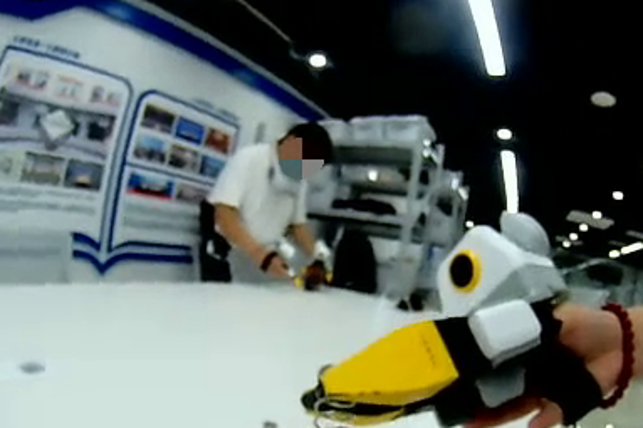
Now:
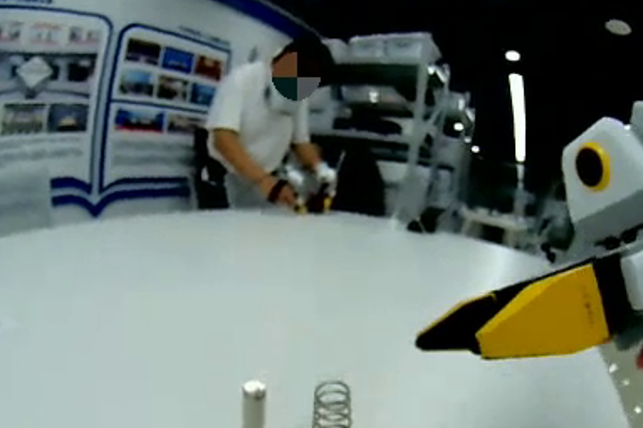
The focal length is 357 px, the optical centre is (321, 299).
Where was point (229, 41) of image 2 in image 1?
[238, 116]
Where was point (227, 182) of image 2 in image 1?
[231, 257]
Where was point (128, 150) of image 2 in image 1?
[137, 213]
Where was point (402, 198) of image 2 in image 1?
[393, 277]
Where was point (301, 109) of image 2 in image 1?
[301, 191]
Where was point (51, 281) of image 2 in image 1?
[84, 334]
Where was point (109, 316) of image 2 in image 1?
[142, 370]
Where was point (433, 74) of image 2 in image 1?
[428, 157]
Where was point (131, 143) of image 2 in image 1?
[141, 207]
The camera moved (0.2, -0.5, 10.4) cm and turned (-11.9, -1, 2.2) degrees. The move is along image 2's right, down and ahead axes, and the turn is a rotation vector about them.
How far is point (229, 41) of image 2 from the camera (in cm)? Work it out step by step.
Same point in image 1: (238, 116)
Lens distortion: too large to triangulate
Depth ≈ 217.4 cm
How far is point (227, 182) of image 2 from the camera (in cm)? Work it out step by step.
Same point in image 1: (231, 257)
Lens distortion: too large to triangulate
Depth ≈ 138.2 cm
